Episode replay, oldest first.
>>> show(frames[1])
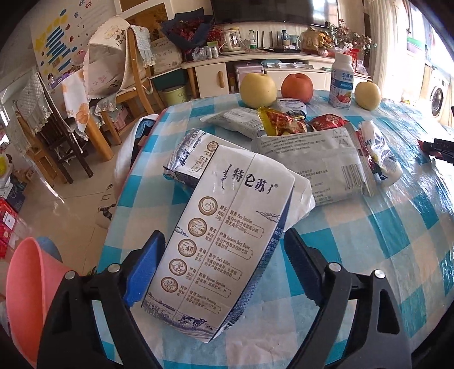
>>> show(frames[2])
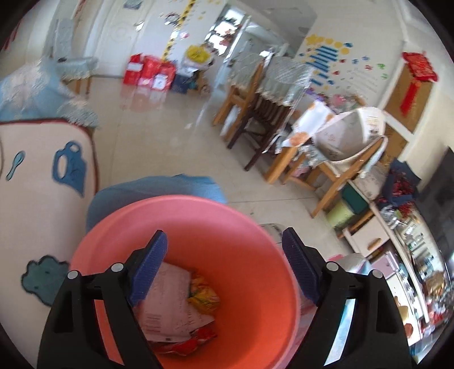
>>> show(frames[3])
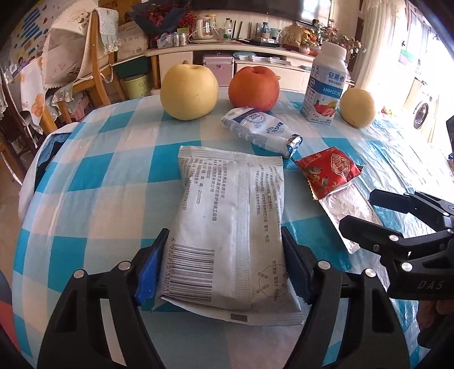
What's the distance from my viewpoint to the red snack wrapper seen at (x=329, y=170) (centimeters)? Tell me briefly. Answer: Roughly 14.3 centimetres from the viewpoint.
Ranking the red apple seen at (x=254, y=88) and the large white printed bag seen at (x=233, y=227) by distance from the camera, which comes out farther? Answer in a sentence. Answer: I'd go with the red apple.
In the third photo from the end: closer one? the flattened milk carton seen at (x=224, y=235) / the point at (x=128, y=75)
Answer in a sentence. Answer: The flattened milk carton seen at (x=224, y=235) is closer to the camera.
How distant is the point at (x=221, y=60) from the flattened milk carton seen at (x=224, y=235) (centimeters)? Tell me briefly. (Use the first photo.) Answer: Somewhere around 139.7 centimetres.
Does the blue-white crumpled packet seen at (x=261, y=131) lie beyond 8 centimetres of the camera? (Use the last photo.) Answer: Yes.
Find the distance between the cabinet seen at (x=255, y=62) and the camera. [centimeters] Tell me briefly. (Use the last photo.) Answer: Looks like 103.4 centimetres.
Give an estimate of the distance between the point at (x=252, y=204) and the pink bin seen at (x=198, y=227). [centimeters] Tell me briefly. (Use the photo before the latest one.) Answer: Close to 94.6 centimetres.
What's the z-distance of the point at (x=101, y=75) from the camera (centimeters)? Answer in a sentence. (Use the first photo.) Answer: It's 86.1 centimetres away.
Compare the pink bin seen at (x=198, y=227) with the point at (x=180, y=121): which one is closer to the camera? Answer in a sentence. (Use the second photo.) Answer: The pink bin seen at (x=198, y=227) is nearer the lens.
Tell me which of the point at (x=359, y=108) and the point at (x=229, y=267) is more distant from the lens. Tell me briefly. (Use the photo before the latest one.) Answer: Looks like the point at (x=359, y=108).
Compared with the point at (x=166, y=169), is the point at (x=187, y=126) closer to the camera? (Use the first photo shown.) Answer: No.
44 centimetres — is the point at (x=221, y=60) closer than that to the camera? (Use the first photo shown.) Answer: No.
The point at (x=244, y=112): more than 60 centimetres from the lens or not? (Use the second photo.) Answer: Yes.
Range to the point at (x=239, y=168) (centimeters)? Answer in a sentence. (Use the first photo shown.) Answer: Its depth is about 10.7 centimetres.
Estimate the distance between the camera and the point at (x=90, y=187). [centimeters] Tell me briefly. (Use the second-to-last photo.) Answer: Somewhere near 38.7 centimetres.
